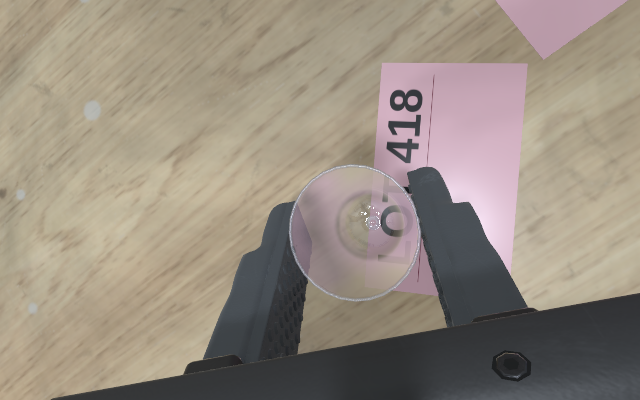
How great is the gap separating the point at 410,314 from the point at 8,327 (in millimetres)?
274

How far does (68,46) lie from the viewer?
0.277 m

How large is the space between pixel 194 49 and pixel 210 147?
6.3cm

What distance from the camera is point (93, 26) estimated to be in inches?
10.74

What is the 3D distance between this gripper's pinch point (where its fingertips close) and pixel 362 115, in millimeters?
97

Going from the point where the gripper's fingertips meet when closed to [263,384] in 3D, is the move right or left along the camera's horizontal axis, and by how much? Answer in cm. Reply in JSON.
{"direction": "left", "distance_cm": 2.2}

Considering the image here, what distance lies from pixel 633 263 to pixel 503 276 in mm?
168

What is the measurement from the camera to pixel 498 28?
0.219m

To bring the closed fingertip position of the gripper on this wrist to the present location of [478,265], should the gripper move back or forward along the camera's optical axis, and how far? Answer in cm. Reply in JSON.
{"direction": "back", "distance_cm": 6.2}

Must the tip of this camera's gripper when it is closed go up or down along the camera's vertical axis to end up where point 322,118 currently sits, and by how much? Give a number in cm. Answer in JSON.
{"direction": "up", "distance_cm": 5.1}

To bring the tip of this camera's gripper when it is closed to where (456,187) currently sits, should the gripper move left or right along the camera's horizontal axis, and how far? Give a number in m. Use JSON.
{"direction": "right", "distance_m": 0.060}

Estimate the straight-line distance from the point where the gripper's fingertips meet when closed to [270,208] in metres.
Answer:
0.103

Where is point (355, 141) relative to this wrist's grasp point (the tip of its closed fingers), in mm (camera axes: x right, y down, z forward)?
(7, -37, 83)

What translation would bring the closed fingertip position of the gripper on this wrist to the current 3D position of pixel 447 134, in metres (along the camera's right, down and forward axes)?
(0.056, -0.039, 0.072)

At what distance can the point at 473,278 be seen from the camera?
0.087 m

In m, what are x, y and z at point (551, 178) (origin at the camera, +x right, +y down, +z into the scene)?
(0.120, -0.011, 0.213)

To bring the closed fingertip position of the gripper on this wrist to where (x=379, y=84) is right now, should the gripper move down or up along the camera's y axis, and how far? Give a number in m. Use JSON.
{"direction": "up", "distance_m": 0.069}

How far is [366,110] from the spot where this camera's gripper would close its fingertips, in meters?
0.099

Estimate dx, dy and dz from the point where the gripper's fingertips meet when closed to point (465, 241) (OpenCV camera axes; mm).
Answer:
(21, 7, -53)

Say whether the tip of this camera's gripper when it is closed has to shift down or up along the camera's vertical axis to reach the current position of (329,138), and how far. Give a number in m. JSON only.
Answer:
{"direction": "up", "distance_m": 0.039}
